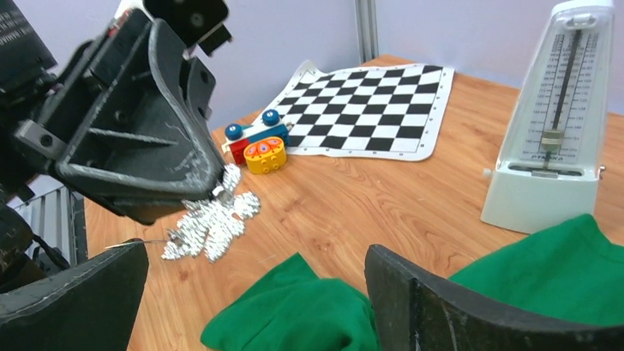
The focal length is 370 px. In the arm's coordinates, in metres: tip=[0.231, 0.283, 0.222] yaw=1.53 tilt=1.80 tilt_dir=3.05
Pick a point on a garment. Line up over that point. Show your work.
Garment: at (295, 328)
Going straight down, the gripper lands at: (255, 248)
Offset right in the image ~ -0.006 m (as if seen from straight overhead; perspective puts the point's pixel right of the landing spot)
Offset up in the image ~ 0.044 m (as if seen from straight overhead; perspective puts the point's pixel below the landing spot)
Image right, in the arm's axes = (cos(yaw), sin(yaw)) = (cos(1.53), sin(1.53)) = (0.041, 0.999)
Image up, in the arm's axes = (-sin(yaw), cos(yaw)) = (-0.999, 0.041)
Move = offset right * image right + offset up * image up = -0.006 * (0.041, 0.999) + 0.044 * (-0.999, 0.041) = (-0.044, -0.004) m
Target = tip + move = (0.231, 0.283) + (-0.044, -0.004) = (0.187, 0.279) m
Length of the move = sqrt((-0.044)**2 + (-0.004)**2) = 0.044 m
Already lined up (within 0.02 m)? 0.044 >= 0.02, so no
